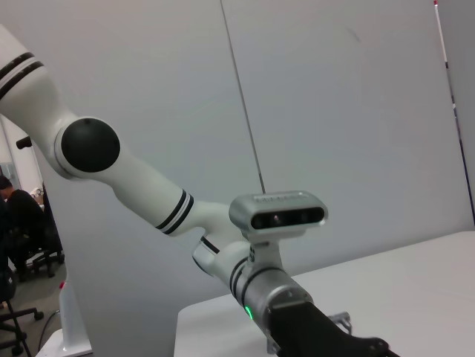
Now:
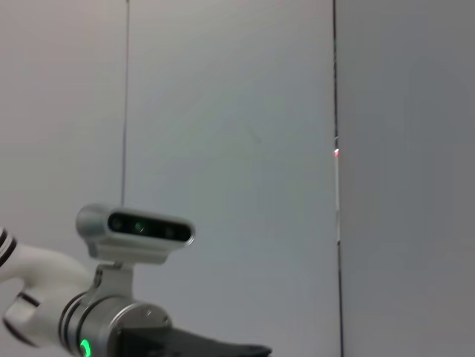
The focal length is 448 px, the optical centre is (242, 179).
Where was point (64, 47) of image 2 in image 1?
[161, 13]
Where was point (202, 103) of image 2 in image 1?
[289, 23]
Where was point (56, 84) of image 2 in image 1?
[165, 48]
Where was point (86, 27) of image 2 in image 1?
out of view
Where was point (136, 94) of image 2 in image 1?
[230, 34]
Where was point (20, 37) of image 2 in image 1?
[126, 16]
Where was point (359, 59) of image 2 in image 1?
out of view
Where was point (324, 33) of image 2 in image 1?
out of view
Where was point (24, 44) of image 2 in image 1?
[131, 22]
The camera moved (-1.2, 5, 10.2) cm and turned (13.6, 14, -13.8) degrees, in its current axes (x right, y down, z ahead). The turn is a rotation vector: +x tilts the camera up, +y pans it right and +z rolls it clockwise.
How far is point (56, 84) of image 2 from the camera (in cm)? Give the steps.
Match in image 1: (165, 48)
Lens distortion: small
With the camera's turn undone = (165, 48) rotated by (-13.6, -14, 13.8) degrees = (75, 125)
Disparity in y = 125 - 84 = 41 px
Pixels from centre = 125 - 179 = -54 px
Depth = (focal length × move down - pixels from centre × move ahead) / disparity = (448 × 5 - (-54) × 10.2) / 41 = (2240 - (-550.8)) / 41 = 2790.8 / 41 = 68.1 cm
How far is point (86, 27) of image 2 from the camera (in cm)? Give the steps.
Match in image 1: out of view, so can't triangulate
Depth by eye ≈ 70.6 cm
